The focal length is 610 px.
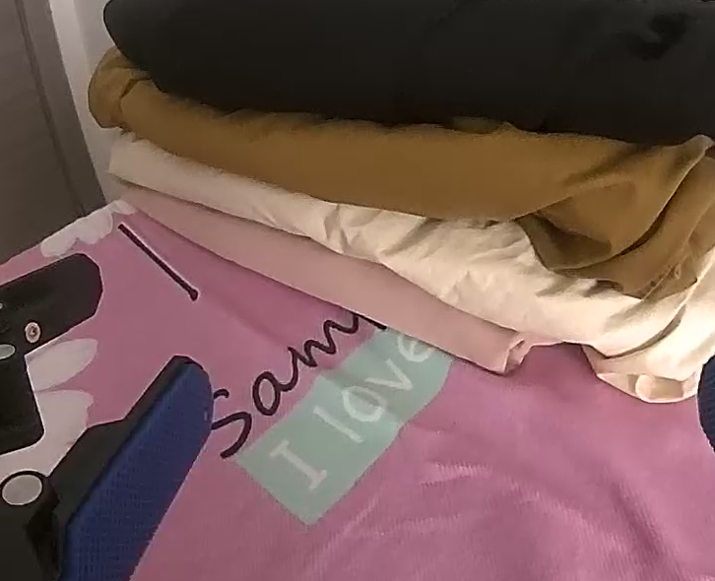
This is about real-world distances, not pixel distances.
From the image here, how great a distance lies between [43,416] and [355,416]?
0.554ft

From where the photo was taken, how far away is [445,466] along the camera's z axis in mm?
250

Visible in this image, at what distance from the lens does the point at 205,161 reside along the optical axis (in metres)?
0.35

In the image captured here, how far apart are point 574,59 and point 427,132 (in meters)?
0.07

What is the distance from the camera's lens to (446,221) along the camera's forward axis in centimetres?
25.7

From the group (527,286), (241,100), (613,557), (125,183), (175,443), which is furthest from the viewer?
(125,183)

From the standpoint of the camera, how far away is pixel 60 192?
147.9 centimetres

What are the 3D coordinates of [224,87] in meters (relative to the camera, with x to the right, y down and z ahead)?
(-0.077, -0.110, 0.321)

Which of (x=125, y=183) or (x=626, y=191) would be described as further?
(x=125, y=183)

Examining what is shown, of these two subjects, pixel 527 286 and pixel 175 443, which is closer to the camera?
pixel 175 443

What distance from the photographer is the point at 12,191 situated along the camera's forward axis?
1370 millimetres

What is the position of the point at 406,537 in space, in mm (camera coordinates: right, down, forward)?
(16, 97, 226)

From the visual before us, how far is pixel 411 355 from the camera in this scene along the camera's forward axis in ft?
0.99

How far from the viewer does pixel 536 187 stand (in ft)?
0.73

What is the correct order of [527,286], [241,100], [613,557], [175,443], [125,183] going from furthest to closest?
[125,183]
[241,100]
[527,286]
[613,557]
[175,443]

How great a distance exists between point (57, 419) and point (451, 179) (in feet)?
0.77

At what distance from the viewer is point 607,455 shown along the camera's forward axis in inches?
9.23

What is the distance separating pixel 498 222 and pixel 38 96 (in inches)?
56.02

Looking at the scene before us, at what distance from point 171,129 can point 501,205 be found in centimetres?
22.9

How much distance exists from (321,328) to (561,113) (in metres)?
0.17

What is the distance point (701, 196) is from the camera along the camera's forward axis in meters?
0.22

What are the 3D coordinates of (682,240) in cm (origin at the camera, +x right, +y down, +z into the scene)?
(13.0, -1.7, 22.0)

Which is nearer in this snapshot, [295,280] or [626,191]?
[626,191]
